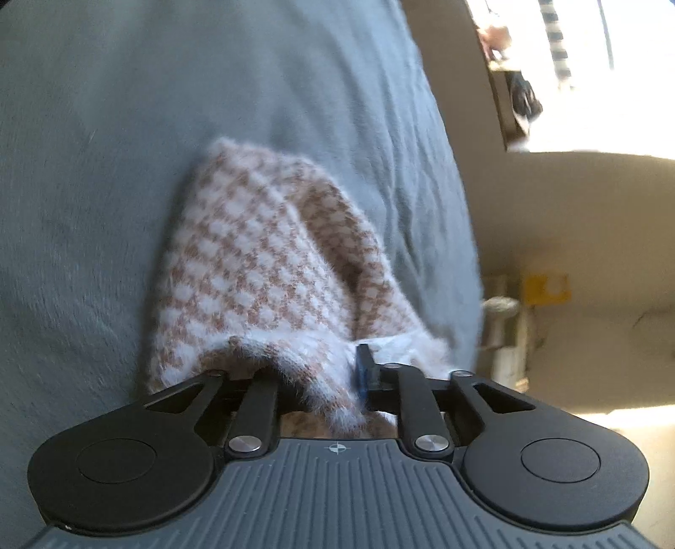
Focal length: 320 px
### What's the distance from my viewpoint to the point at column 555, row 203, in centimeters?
124.5 centimeters

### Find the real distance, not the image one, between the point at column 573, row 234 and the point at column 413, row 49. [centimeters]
137.3 centimeters

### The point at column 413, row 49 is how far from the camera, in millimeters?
487 millimeters

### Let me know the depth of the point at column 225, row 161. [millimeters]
144 millimeters

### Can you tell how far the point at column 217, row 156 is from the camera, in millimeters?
145 millimeters

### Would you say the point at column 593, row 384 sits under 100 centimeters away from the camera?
No

